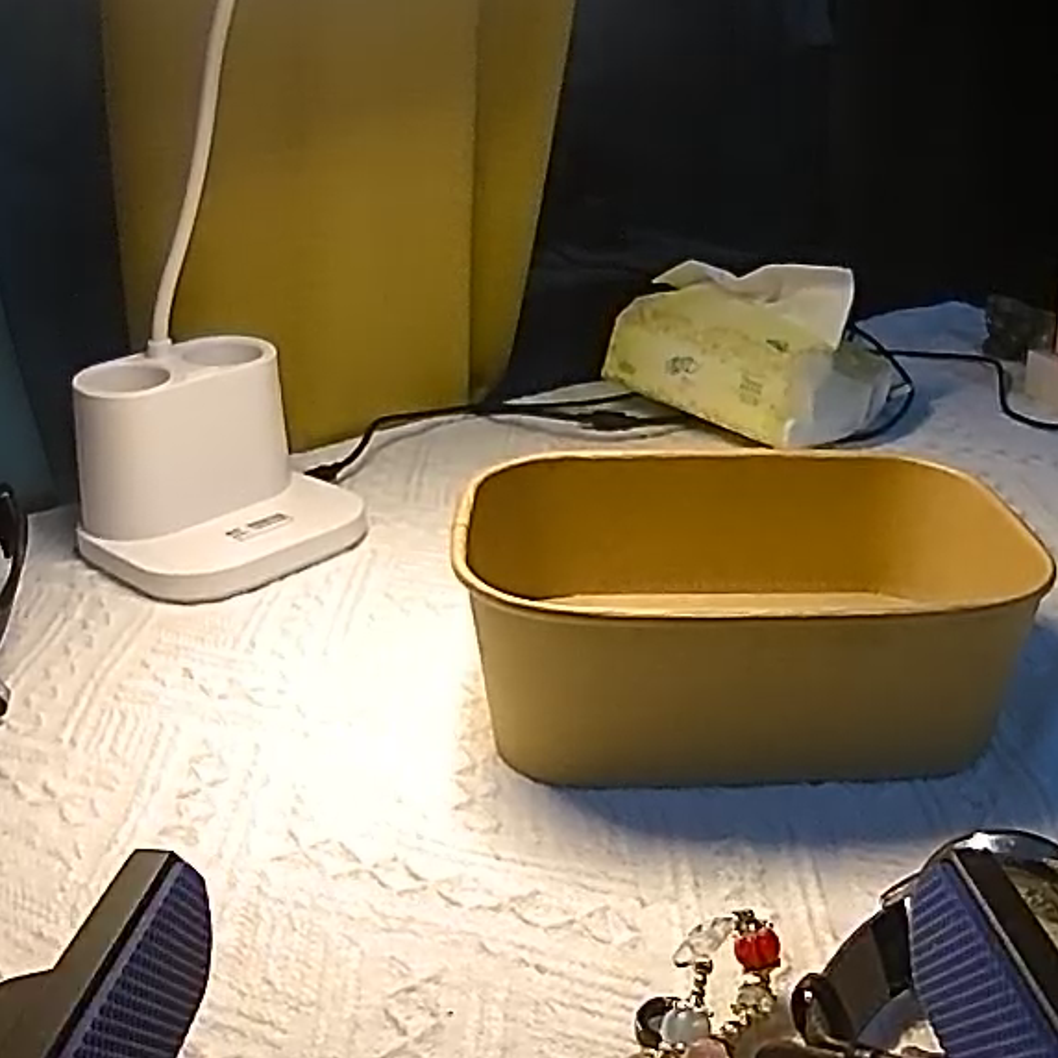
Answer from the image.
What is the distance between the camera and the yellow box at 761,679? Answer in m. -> 0.279 meters.
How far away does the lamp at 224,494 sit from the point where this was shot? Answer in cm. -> 44.3 centimeters.
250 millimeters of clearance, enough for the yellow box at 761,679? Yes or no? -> Yes.
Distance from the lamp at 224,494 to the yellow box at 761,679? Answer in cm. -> 25.2 centimeters.
